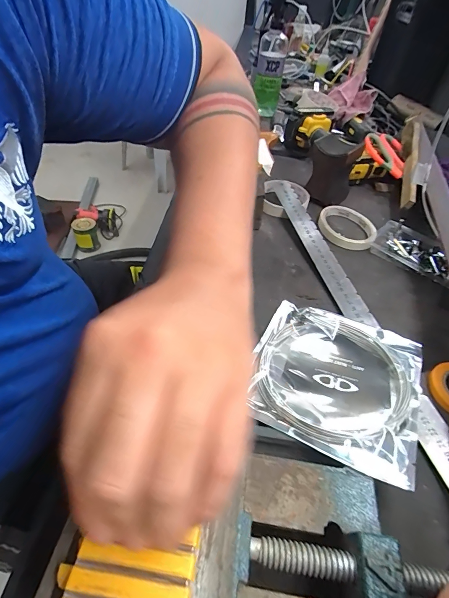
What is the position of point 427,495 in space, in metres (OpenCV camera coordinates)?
(0.153, 0.149, 0.244)

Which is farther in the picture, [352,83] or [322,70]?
[322,70]

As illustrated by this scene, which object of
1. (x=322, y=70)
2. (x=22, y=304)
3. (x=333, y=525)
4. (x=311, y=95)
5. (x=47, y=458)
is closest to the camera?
(x=333, y=525)

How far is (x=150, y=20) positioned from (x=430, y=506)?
0.417 meters

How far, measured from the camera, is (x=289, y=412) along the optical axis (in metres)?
0.261

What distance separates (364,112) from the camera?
78.6cm

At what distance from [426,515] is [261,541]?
0.464 ft

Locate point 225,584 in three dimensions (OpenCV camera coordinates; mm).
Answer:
(1, 141, 160)

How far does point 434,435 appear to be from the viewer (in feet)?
0.877

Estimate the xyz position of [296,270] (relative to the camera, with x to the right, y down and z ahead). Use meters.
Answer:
(0.094, -0.038, 0.420)

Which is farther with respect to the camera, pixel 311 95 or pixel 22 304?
pixel 311 95

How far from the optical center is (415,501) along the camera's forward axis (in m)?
0.243

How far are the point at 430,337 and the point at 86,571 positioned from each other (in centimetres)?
36.4

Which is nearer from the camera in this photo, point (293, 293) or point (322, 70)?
point (293, 293)

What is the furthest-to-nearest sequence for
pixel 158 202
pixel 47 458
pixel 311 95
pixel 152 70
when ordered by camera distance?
pixel 158 202 > pixel 311 95 > pixel 47 458 > pixel 152 70

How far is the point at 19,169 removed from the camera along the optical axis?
0.236 meters

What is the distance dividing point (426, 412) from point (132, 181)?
2.200 m

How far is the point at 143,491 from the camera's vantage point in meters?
0.118

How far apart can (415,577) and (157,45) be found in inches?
14.91

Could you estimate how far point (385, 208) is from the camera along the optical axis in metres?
0.555

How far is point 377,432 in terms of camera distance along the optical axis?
25.0 cm

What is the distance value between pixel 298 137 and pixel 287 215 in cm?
27.9

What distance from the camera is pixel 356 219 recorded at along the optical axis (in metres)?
0.505
